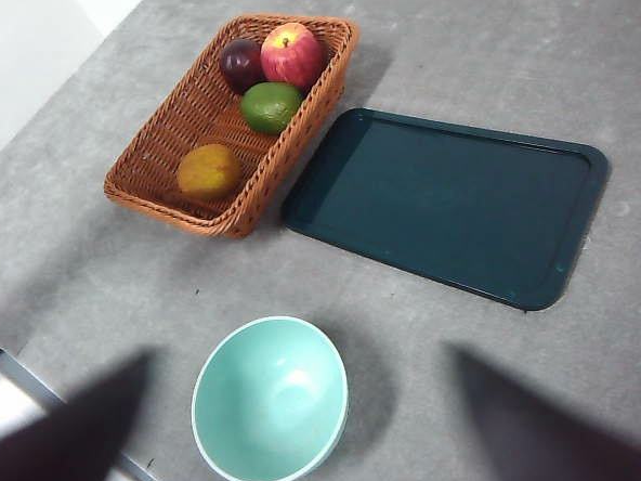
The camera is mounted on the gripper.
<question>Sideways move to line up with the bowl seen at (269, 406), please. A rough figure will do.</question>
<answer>Something like 3 centimetres left.</answer>
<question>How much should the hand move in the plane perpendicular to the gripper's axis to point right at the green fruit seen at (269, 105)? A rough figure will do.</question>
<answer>Correction is 4 centimetres left and 2 centimetres up.</answer>
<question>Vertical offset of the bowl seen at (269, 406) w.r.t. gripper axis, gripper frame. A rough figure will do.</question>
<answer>Move 20 centimetres down.</answer>
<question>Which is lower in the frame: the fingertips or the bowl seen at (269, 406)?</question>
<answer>In the frame, the bowl seen at (269, 406) appears lower than the fingertips.</answer>
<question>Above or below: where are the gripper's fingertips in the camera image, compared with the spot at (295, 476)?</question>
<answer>In the camera image, the gripper's fingertips are above the spot at (295, 476).</answer>
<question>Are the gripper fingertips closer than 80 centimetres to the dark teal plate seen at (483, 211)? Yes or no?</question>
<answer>Yes</answer>
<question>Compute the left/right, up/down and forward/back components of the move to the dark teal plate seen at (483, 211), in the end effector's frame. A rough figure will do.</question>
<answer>Move the gripper 16 centimetres right, 6 centimetres down and 30 centimetres forward.</answer>
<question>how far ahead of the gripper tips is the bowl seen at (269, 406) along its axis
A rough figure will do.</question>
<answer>22 centimetres in the pointing direction.</answer>
